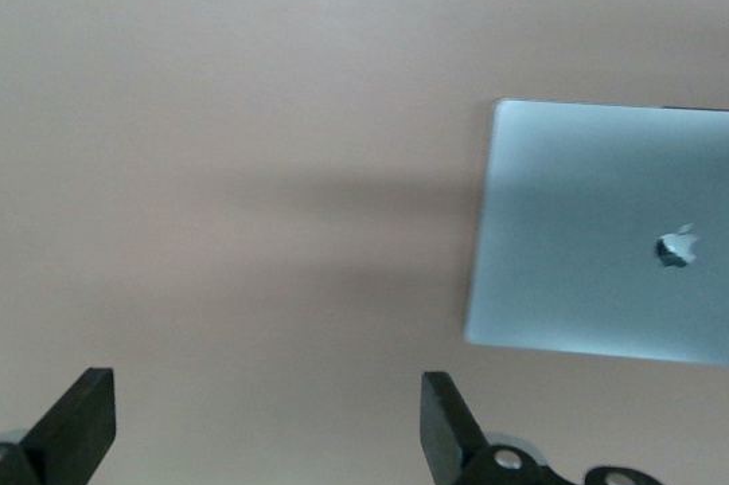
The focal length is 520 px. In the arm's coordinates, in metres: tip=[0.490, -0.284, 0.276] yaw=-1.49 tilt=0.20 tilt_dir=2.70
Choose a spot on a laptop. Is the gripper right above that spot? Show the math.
Laptop: pixel (600, 231)
Spot straight below the gripper: (323, 173)
Offset right in the picture ≈ 0.223 m
Offset up in the picture ≈ -0.045 m
Picture right, in the arm's axes = (cos(yaw), sin(yaw)) = (cos(-1.49), sin(-1.49)) = (0.081, -0.997)
Picture up, in the arm's axes = (-sin(yaw), cos(yaw)) = (0.997, 0.081)
Move = offset right · picture right + offset up · picture up = 0.223 · (0.081, -0.997) + (-0.045) · (0.997, 0.081) = (-0.027, -0.226) m
Target = tip + move = (0.490, -0.284) + (-0.027, -0.226) = (0.463, -0.510) m
Distance to move = √((-0.027)² + (-0.226)²) = 0.228 m
Lined up (within 0.02 m)? 0.228 ≥ 0.02, so no
